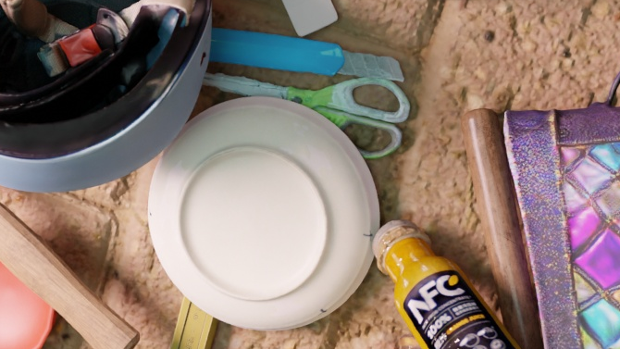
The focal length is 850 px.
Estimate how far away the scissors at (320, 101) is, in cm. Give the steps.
Edge pixels: (204, 84), (401, 89)
Actual size across the view ≈ 15.2 cm
Size in the image = √((401 - 204)² + (89 - 84)²) = 197 px
Distance = focal length × actual size / size in the image = 850 × 15.2 / 197 = 65.6 cm
